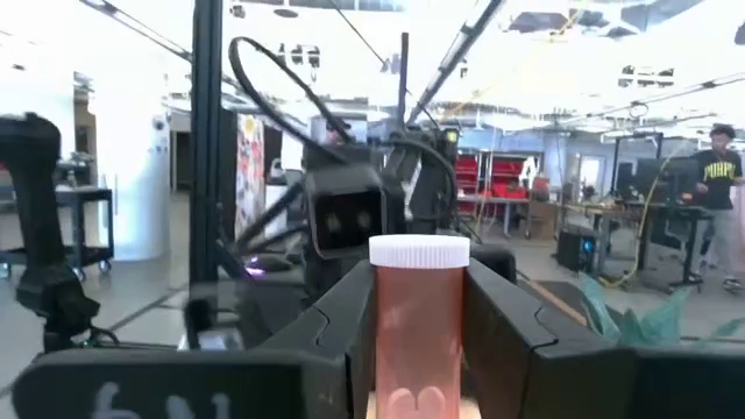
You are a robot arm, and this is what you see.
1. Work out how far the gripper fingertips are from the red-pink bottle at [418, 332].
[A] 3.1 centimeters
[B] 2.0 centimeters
B
